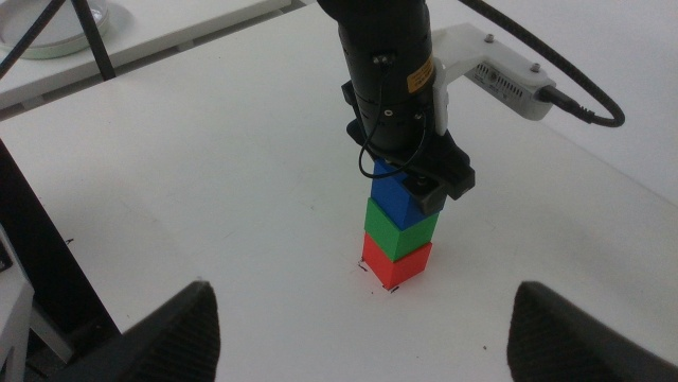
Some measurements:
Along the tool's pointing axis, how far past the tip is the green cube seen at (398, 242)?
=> 11.8 in
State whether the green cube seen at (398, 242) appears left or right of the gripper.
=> right
